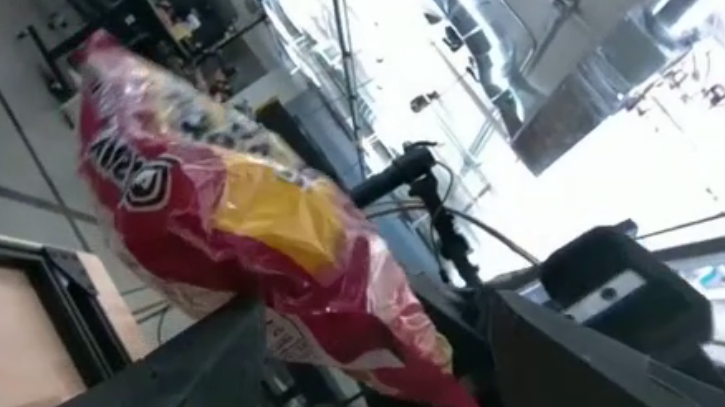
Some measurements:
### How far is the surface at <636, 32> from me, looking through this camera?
2.49 m

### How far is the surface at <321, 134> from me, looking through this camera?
5.23 m

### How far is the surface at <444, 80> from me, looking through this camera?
4.78 m

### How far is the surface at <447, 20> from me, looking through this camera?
4.24 m

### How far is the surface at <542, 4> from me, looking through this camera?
3.55 m

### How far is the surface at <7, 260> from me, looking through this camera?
0.49 m

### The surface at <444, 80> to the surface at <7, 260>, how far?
4.55 m

